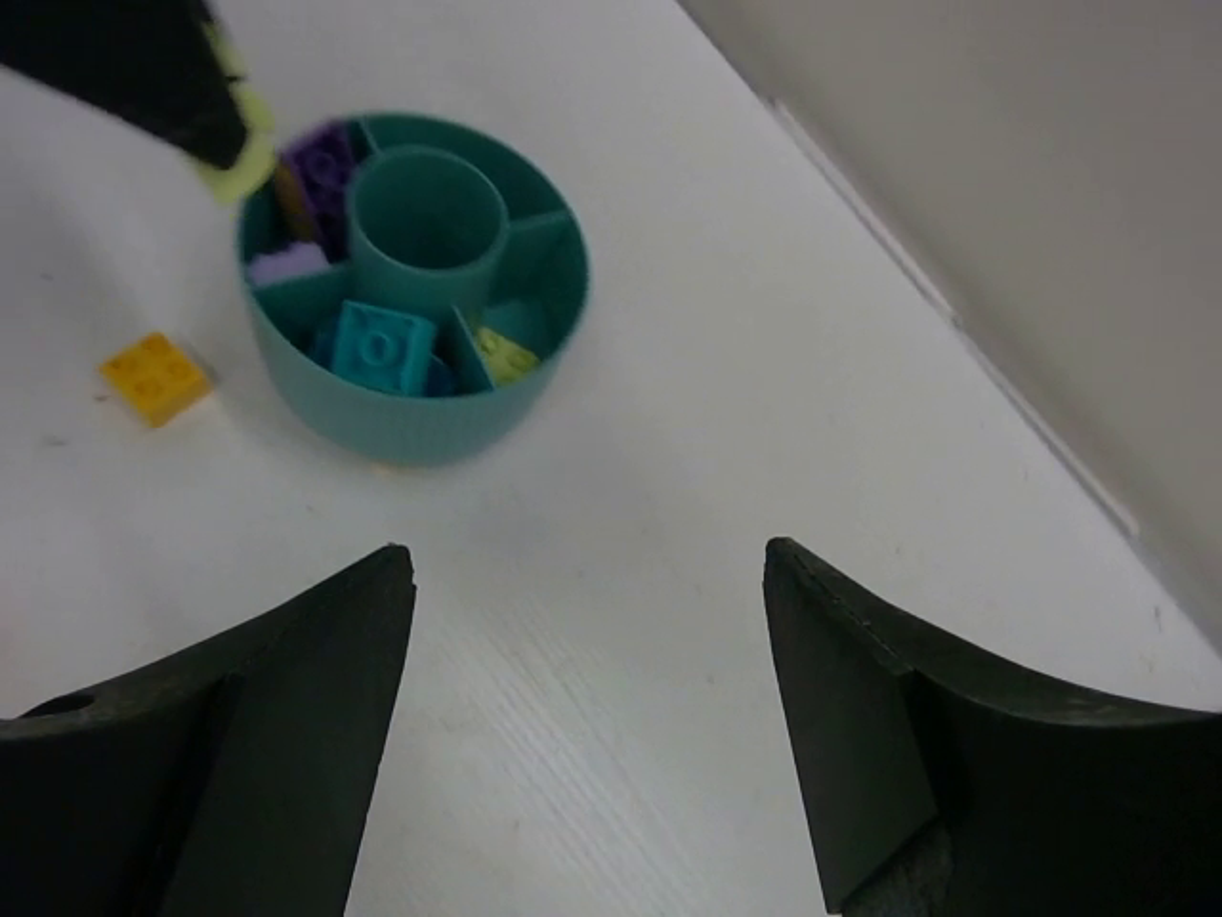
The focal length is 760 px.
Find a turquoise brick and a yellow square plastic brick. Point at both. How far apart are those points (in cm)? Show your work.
Turquoise brick: pixel (384, 348), depth: about 30.2 cm
Yellow square plastic brick: pixel (155, 377), depth: about 33.9 cm
Offset in the image plane: about 11.6 cm
Depth offset = 33.9 - 30.2 = 3.7 cm
Total distance = sqrt(offset in the image plane^2 + depth offset^2) = sqrt(11.6^2 + 3.7^2) = 12.2 cm
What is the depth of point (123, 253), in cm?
37.4
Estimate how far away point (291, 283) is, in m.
0.297
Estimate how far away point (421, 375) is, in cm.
30.9
